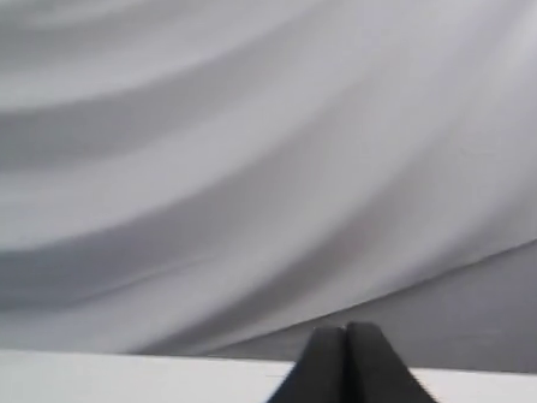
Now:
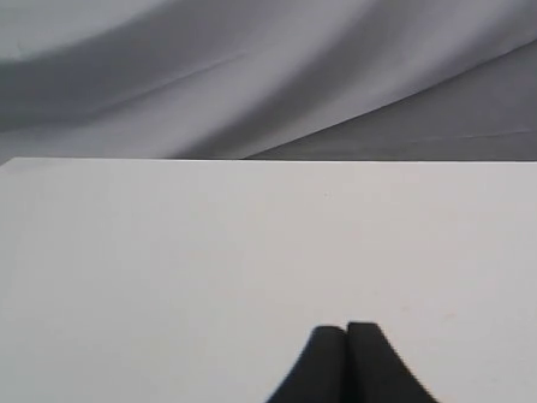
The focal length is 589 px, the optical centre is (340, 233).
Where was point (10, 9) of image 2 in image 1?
[17, 200]
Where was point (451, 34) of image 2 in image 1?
[425, 242]
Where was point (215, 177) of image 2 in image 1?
[194, 379]
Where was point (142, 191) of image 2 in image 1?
[119, 392]
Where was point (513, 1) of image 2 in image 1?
[481, 218]
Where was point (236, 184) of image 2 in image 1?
[213, 388]
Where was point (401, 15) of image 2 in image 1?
[380, 223]
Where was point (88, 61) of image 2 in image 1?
[83, 250]
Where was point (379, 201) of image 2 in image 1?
out of view
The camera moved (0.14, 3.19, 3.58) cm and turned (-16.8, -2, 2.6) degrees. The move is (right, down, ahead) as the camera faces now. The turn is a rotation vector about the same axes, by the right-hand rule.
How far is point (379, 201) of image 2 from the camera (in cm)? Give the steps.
Same point in image 1: out of view, so can't triangulate
Depth by eye ≈ 60.2 cm
